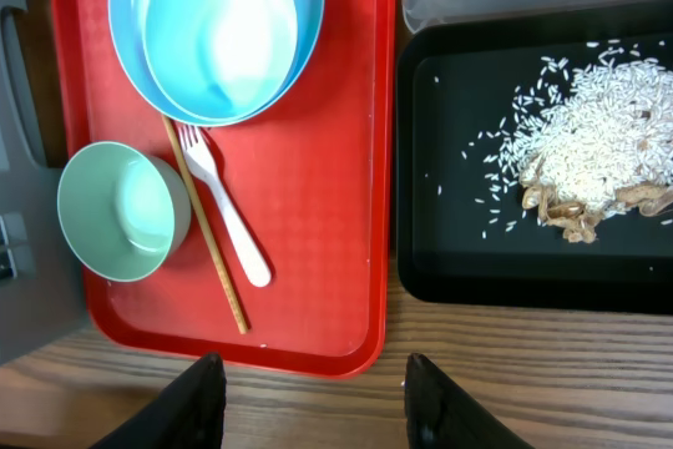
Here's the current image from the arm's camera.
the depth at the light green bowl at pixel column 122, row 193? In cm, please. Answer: Maybe 38.1 centimeters.
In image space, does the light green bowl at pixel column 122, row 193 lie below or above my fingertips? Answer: In the picture, the light green bowl at pixel column 122, row 193 is above the fingertips.
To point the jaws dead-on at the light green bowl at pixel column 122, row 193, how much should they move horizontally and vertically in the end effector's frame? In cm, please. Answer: Move the gripper 18.3 centimeters left and 6.2 centimeters down.
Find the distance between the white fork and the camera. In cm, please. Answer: That's 35.0 centimeters.
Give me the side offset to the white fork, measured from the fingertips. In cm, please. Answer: It's 10.0 centimeters left.
